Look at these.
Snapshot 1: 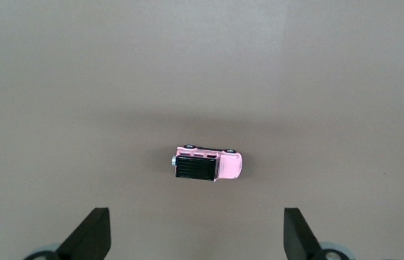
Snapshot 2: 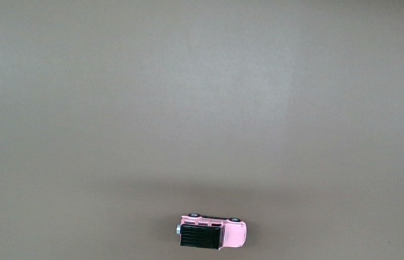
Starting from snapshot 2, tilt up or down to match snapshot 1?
Down
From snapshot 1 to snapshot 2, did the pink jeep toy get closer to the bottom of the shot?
Yes
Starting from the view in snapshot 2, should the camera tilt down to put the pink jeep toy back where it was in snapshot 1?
Yes
